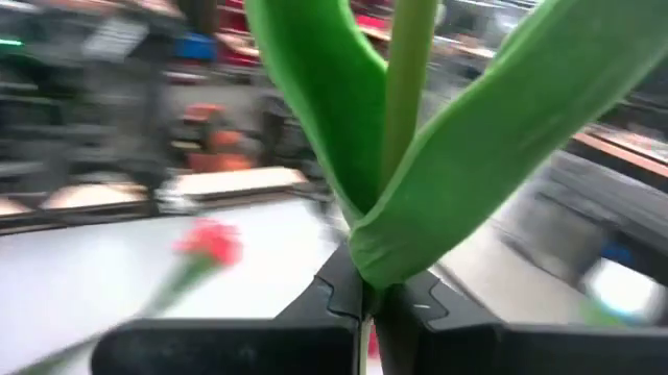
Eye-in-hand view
- point (577, 236) depth (meters): 2.4
- farther from lens, point (122, 24) or point (649, 186): point (649, 186)
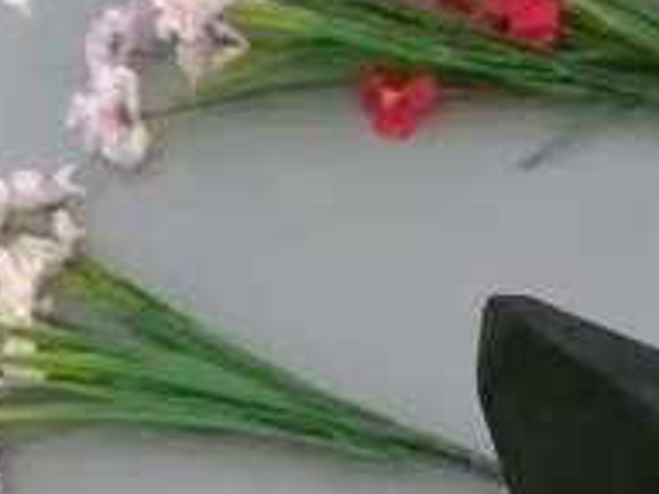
- point (70, 365) depth (meters): 0.4
- farther from lens, point (513, 385) or point (176, 283): point (176, 283)
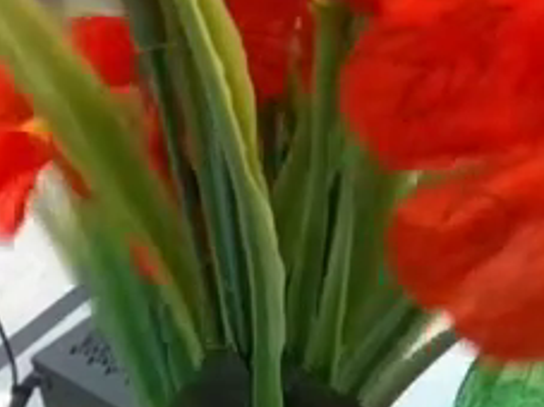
- point (528, 92) depth (meters): 0.1
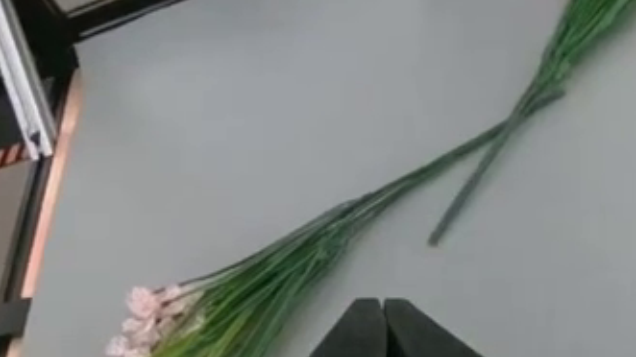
- point (404, 206) depth (meters): 0.3
